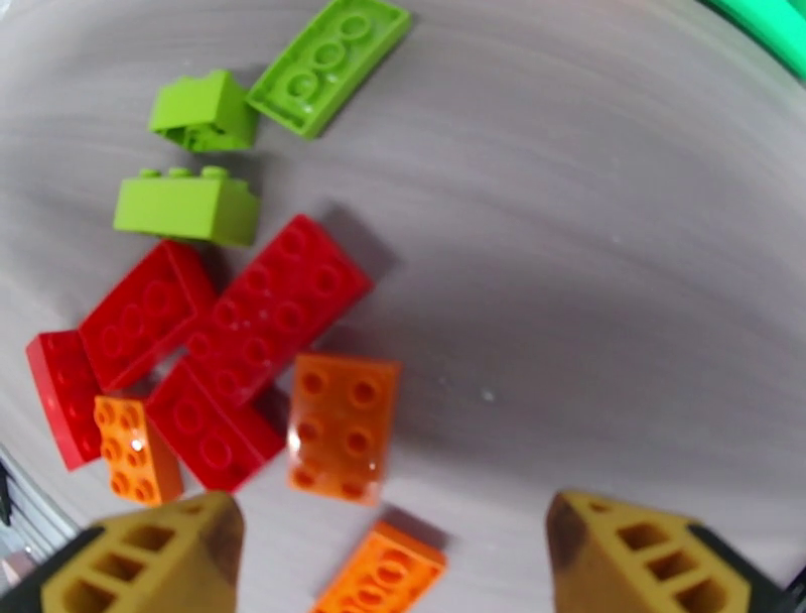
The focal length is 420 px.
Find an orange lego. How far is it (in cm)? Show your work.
Pixel: (343, 398)
Edges: (290, 422), (389, 434)
Span in pixels = √((389 - 290)² + (434 - 422)²) = 100 px
Real span ≈ 3.2 cm
Distance from the camera = focal length × real span / span in pixels = 420 × 3.2 / 100 = 13.4 cm
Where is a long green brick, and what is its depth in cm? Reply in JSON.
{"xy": [306, 86], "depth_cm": 13.8}
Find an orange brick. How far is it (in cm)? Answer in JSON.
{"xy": [393, 569], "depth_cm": 13.9}
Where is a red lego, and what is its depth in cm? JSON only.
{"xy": [149, 314], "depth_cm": 13.5}
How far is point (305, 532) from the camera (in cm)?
15.2
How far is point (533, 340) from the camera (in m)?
0.14
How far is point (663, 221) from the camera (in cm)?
13.0
